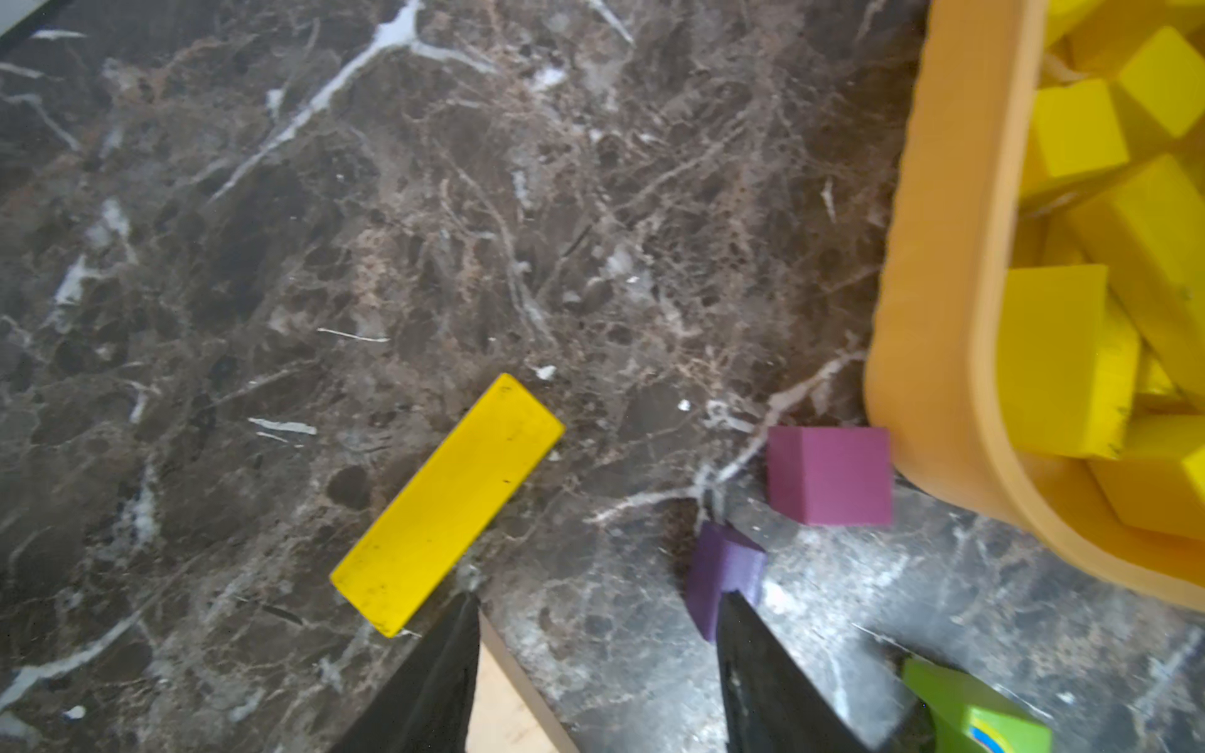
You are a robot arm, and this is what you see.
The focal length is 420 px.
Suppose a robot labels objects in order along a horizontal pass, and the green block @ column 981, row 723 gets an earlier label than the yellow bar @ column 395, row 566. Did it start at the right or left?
right
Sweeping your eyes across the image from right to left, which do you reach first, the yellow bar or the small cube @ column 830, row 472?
the small cube
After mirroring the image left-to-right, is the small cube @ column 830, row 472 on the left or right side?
left
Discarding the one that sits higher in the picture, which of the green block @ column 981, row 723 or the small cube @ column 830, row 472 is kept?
the green block
